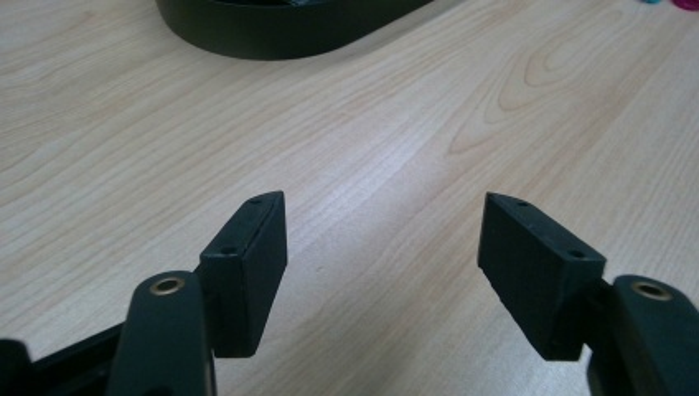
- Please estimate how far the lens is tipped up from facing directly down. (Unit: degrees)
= 34
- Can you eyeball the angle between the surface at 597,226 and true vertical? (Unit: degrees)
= 90
